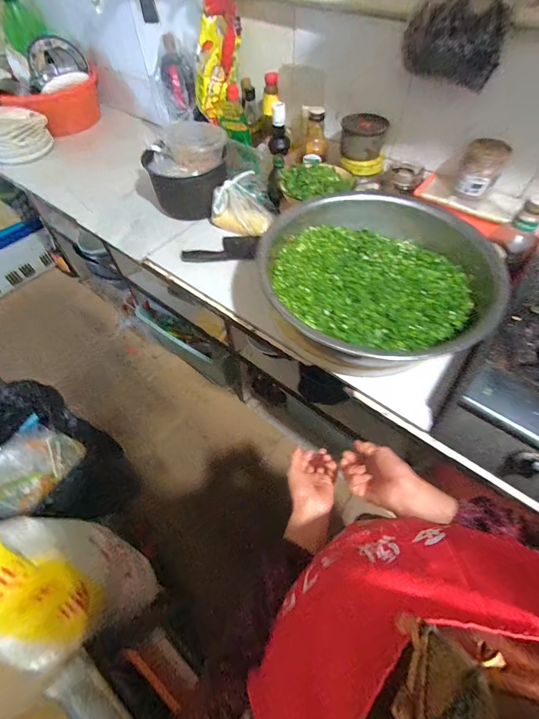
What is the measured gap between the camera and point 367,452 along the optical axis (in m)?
0.48

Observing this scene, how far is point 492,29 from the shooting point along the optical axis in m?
0.56

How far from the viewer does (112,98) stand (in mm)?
1187

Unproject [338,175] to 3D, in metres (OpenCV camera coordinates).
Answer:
(0.166, -0.441, 0.746)

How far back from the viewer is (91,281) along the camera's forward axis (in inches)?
68.51

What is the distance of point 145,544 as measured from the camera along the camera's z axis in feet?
3.07

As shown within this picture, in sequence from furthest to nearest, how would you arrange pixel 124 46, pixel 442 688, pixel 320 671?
pixel 124 46
pixel 320 671
pixel 442 688

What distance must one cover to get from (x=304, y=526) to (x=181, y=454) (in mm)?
1084

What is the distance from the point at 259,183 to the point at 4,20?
49.58 inches

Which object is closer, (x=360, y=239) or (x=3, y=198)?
(x=360, y=239)

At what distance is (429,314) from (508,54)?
0.48m

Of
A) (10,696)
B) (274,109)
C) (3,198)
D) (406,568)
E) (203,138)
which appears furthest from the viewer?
(3,198)

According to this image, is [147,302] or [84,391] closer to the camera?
[147,302]

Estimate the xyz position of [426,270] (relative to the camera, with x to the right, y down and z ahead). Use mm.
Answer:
(309, -176, 611)

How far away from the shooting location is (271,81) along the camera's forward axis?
0.76 m

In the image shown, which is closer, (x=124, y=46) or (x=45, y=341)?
(x=124, y=46)

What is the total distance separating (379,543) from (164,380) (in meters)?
1.36

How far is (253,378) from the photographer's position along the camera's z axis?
130.5 cm

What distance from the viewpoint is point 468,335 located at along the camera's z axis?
1.769ft

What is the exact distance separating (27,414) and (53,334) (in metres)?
0.80

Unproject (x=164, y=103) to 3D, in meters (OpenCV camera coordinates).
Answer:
(-0.342, -0.829, 1.006)

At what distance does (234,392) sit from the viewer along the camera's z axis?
1435 millimetres

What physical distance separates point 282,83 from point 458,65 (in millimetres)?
427
